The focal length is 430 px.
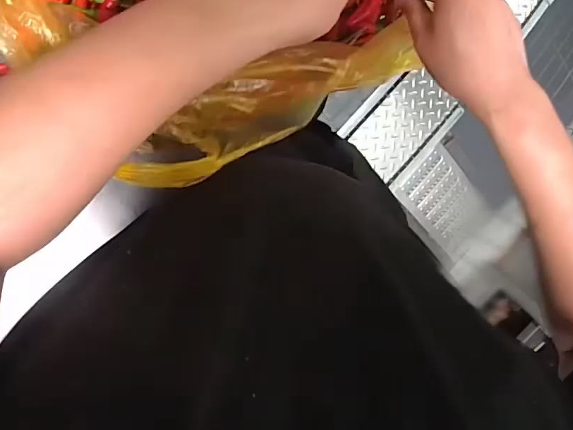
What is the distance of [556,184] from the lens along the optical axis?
26.1 cm

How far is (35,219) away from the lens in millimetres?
183

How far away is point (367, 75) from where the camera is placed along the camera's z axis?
0.322m

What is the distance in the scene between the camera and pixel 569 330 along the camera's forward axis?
0.270 metres

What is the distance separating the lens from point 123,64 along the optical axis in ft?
0.604

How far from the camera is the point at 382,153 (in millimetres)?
1314

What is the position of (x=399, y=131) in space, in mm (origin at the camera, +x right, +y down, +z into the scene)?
(358, -257, 1305)

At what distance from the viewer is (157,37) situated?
0.616 ft

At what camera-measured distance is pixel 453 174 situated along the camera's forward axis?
1.434m

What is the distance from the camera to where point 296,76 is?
0.304m

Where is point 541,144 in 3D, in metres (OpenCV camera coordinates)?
(0.181, -0.047, 0.264)
